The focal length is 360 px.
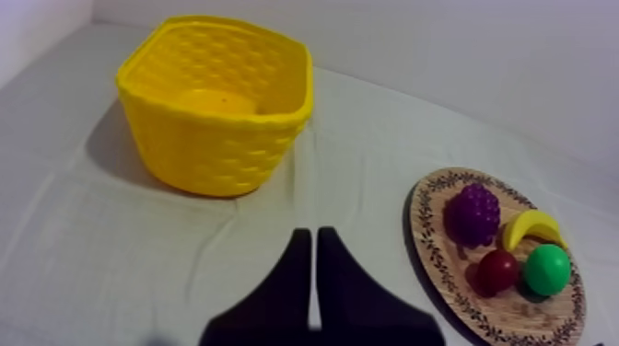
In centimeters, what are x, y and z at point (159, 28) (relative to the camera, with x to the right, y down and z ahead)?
(-17.8, -17.7, 37.3)

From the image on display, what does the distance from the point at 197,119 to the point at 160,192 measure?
116mm

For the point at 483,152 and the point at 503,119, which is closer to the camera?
the point at 483,152

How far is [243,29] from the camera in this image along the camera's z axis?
1.457 ft

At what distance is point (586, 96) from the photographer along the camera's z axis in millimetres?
686

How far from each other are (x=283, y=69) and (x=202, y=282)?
299mm

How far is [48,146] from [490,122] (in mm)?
851

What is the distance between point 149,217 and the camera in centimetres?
32.1

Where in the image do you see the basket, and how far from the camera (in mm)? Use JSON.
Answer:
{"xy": [218, 100], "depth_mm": 485}

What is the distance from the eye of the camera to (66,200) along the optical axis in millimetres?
299

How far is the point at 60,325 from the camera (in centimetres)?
21.2

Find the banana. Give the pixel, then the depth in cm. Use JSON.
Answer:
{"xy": [531, 227], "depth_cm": 45.5}

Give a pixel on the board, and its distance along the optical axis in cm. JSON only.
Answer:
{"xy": [434, 249], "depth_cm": 38.5}

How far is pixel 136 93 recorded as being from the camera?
0.269 metres

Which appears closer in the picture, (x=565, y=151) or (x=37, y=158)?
(x=37, y=158)

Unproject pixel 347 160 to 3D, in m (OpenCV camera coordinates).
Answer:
(0.053, -0.021, 0.483)

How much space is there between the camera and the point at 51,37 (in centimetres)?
46.1

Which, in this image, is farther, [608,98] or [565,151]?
[565,151]

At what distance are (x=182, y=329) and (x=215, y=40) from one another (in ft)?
1.195

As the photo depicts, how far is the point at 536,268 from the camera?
36.8cm
